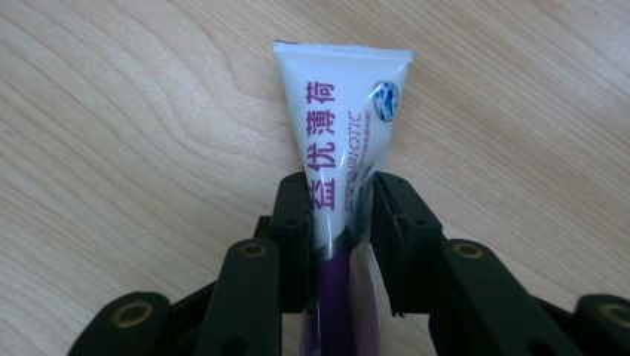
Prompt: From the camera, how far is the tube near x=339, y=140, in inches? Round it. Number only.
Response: 3

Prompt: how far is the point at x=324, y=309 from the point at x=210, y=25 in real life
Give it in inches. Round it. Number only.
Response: 4

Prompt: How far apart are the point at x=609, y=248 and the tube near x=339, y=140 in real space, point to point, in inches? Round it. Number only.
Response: 5

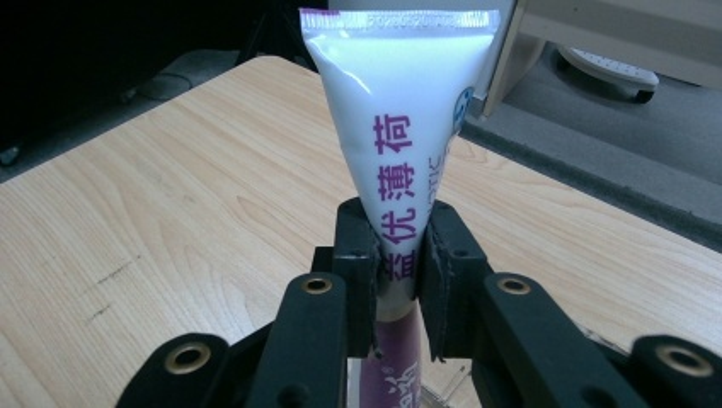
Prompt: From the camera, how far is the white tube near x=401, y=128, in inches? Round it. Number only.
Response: 3

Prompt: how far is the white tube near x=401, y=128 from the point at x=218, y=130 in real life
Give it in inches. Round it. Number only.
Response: 12

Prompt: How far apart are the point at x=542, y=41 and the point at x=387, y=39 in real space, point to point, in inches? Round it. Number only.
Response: 69

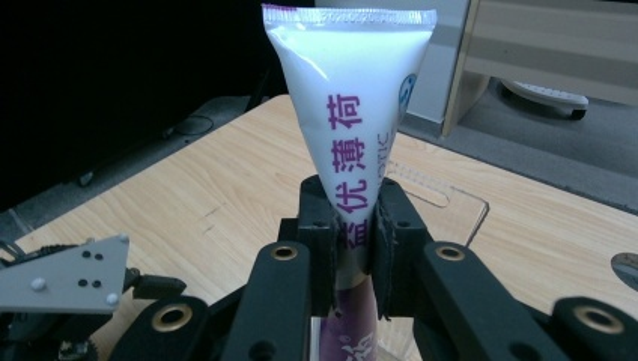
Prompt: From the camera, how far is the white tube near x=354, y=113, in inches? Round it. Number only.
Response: 3

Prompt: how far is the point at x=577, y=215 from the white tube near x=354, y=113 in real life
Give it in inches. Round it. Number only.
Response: 16

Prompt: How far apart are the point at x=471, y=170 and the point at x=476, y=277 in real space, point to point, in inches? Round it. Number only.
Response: 16

